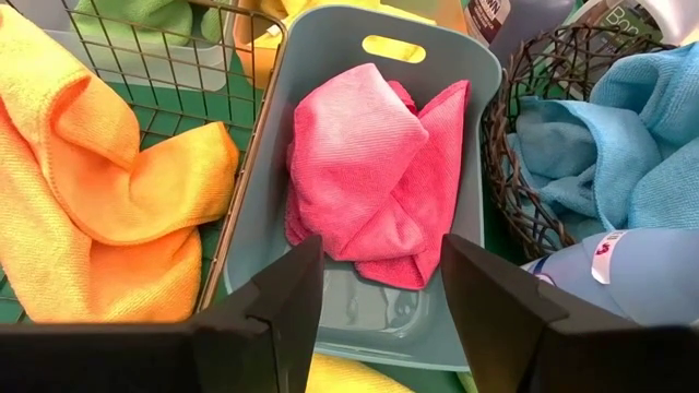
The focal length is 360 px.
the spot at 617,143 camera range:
270 millimeters.
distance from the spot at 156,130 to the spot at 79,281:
175 millimeters.
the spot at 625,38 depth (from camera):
390 millimeters.
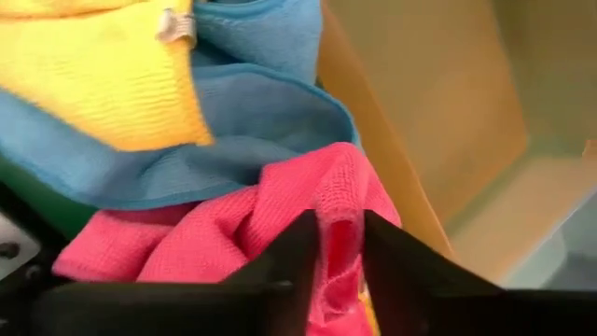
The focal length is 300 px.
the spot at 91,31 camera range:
126 millimeters.
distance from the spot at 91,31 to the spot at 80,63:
14 millimeters.
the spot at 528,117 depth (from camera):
299 millimeters.
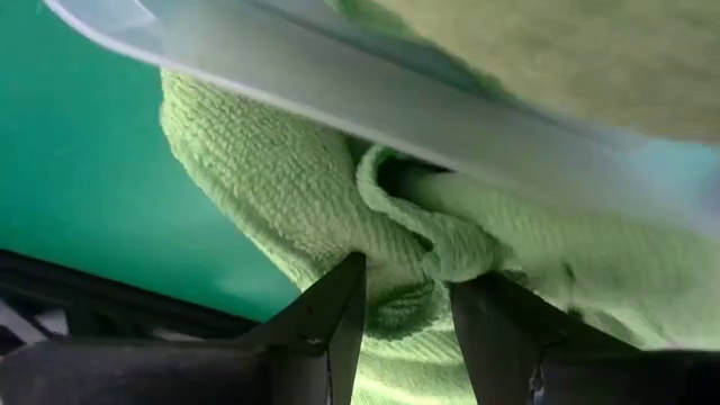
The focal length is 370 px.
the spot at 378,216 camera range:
101 millimeters.
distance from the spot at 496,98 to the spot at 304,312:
82 millimeters.
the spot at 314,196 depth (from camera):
103 millimeters.
